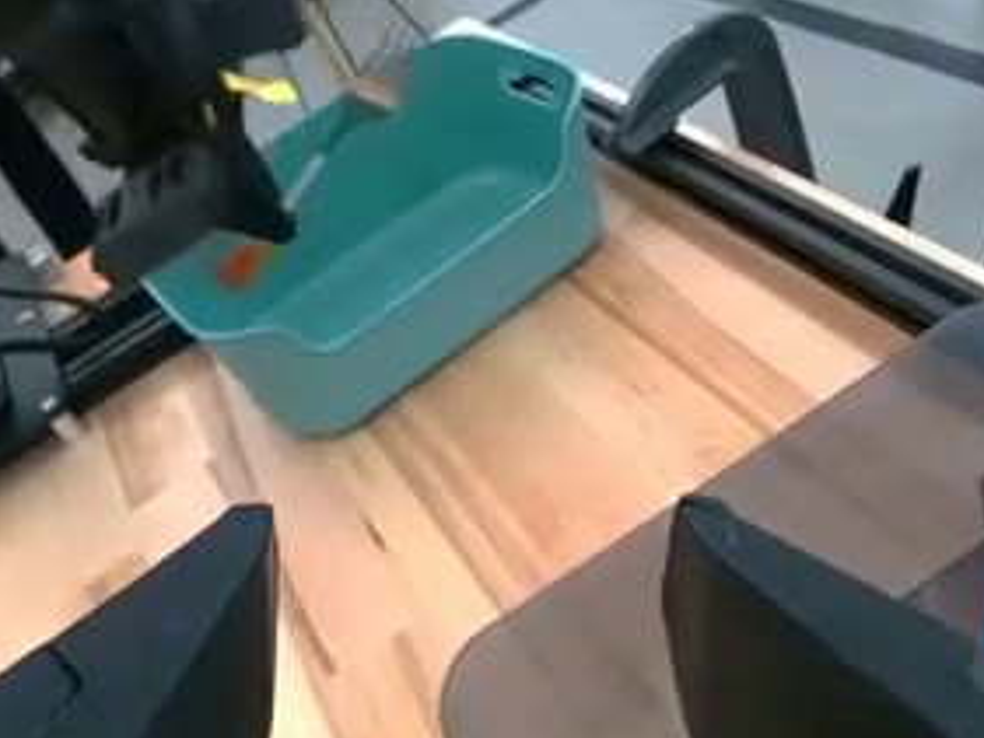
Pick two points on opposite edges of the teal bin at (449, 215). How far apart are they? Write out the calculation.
Actual size ≈ 20.1 cm
Edge pixels: (216, 356), (577, 90)
Size in the image = √((577 - 216)² + (356 - 90)²) = 448 px
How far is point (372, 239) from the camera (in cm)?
60.4
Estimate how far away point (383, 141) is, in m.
0.59
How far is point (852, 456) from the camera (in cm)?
37.6
